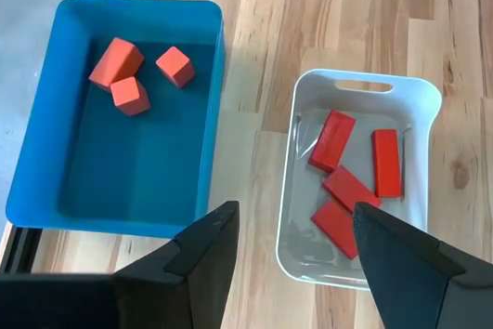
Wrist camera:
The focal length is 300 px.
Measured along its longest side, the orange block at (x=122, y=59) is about 0.063 metres.
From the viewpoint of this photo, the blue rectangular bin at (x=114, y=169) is 0.354 metres away.
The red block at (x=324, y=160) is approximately 0.029 metres in width.
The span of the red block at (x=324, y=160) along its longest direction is 0.063 metres.
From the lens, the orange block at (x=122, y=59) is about 0.350 metres away.
